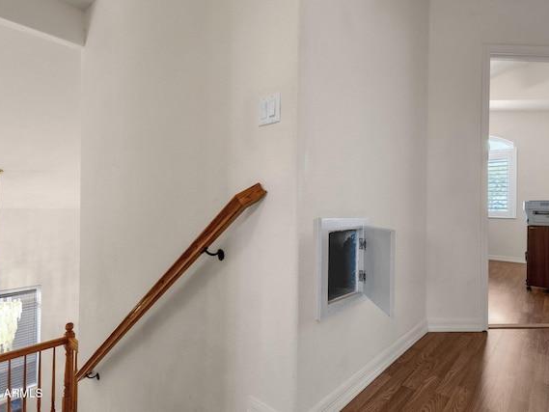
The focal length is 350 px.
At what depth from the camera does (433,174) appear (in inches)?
98.9

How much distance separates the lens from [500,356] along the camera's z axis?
81.1 inches

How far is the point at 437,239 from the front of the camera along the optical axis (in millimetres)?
2502

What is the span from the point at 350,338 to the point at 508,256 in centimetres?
546

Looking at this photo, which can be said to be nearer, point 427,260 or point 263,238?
point 263,238

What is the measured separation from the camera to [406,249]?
220 centimetres

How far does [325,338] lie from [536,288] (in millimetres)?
3647

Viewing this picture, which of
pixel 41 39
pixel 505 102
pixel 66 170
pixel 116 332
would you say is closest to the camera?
pixel 116 332

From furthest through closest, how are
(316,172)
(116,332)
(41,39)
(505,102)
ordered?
1. (505,102)
2. (41,39)
3. (116,332)
4. (316,172)

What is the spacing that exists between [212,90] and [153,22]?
81cm

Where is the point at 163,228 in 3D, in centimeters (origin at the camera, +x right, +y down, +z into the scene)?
(-63, 13, 204)

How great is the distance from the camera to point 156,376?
204 cm

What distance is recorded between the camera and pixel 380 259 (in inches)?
61.5

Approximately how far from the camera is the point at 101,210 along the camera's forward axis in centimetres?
264

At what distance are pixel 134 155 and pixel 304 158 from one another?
1.40m

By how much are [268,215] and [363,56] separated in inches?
36.9

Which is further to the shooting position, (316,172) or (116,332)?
(116,332)

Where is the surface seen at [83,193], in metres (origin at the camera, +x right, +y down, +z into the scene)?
(-1.54, -0.10, 2.88)

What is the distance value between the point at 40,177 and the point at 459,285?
465cm

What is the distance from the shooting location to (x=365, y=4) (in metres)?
1.72

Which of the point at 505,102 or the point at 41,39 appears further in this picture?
the point at 505,102

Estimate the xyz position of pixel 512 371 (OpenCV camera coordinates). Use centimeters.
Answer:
(128, 89, 187)

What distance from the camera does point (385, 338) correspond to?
1.95m
